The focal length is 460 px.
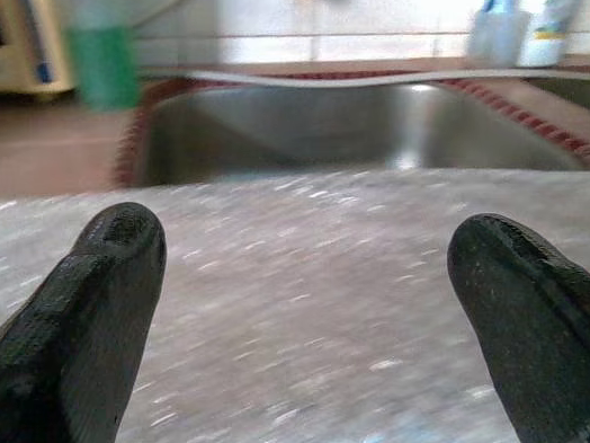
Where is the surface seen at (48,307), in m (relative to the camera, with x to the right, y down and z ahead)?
(-0.035, 0.012, 0.064)

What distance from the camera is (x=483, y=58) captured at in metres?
0.594

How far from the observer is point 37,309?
63 millimetres

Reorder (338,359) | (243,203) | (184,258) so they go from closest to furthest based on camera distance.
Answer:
(338,359)
(184,258)
(243,203)

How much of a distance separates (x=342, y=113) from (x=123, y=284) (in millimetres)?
561

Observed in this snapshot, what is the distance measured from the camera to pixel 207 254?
234 millimetres

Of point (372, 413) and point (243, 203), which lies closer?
point (372, 413)

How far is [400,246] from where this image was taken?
0.808 feet

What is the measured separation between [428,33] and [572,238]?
50.8 centimetres

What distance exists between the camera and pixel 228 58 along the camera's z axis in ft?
2.058

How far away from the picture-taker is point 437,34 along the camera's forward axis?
67.4cm

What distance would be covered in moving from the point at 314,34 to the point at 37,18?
1.188 feet

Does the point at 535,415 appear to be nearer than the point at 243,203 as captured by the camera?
Yes

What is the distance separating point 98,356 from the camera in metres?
0.067

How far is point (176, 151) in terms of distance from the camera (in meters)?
0.547

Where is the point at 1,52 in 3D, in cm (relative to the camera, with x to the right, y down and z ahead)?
(-27.7, -16.0, 41.1)

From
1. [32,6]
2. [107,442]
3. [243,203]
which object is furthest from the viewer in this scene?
[32,6]

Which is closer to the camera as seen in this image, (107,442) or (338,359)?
(107,442)

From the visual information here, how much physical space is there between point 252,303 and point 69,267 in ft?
0.453

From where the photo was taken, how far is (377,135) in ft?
2.076

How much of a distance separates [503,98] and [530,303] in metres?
0.525

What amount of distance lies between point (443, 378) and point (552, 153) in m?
0.346

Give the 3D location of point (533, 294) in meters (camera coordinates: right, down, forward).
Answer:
(0.039, 0.012, 0.075)
